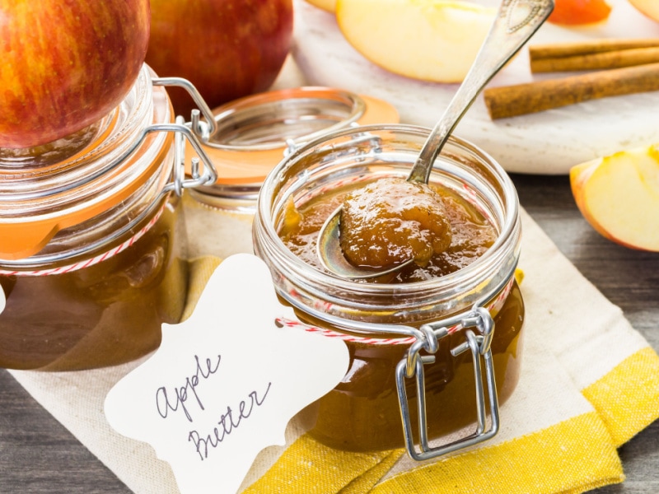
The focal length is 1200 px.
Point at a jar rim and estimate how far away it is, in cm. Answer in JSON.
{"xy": [419, 287], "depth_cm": 35.4}
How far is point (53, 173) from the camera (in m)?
0.385
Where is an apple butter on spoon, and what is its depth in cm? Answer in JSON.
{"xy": [393, 224], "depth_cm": 37.3}
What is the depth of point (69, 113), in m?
0.384
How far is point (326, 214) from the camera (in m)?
0.412
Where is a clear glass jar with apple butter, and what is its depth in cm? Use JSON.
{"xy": [413, 308], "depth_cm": 36.0}
